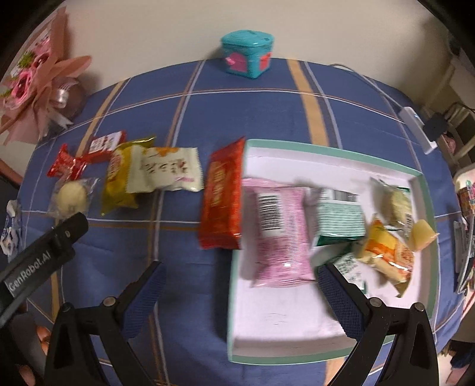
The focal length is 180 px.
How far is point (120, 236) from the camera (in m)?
0.20
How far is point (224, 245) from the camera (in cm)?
16.5
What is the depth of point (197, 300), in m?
0.17
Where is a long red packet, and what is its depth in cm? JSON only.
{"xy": [220, 225], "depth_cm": 16.4}
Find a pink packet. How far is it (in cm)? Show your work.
Pixel: (282, 243)
Endpoints: (257, 233), (306, 228)
Size in the image = sqrt((306 - 257)**2 + (233 - 228)**2) = 49 px
True size ~ 4.5 cm
Distance from the camera = focal length * true size / size in the image = 180 * 4.5 / 49 = 16.5 cm
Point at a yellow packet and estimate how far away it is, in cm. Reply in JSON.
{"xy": [114, 193], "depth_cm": 17.9}
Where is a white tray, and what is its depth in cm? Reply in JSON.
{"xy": [274, 326], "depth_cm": 16.1}
